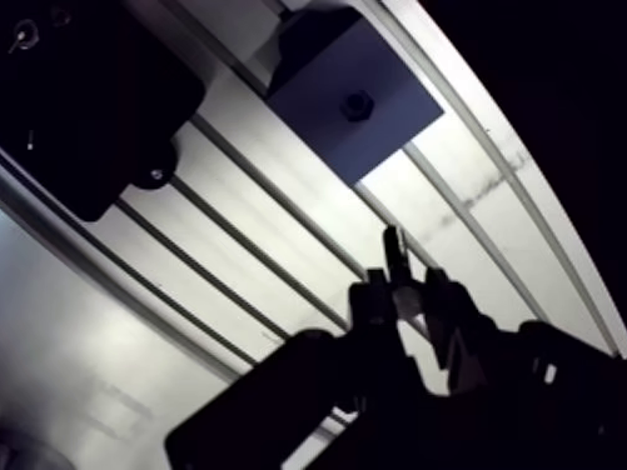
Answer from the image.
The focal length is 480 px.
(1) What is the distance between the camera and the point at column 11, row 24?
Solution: The image puts the point at column 11, row 24 at a depth of 28.1 cm.
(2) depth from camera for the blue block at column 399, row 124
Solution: Relative to the camera, the blue block at column 399, row 124 sits at a depth of 27.0 cm.
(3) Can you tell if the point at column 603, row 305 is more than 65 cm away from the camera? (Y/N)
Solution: N
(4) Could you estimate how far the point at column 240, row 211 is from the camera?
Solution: The distance from the camera to the point at column 240, row 211 is 38.0 cm.
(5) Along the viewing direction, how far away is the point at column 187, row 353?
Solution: The camera sees the point at column 187, row 353 at a depth of 44.9 cm.
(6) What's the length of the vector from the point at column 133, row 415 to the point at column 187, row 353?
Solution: As the crow flies, the point at column 133, row 415 to the point at column 187, row 353 is 13.9 cm.
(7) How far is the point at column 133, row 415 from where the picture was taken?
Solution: The distance between the lens and the point at column 133, row 415 is 50.3 cm.
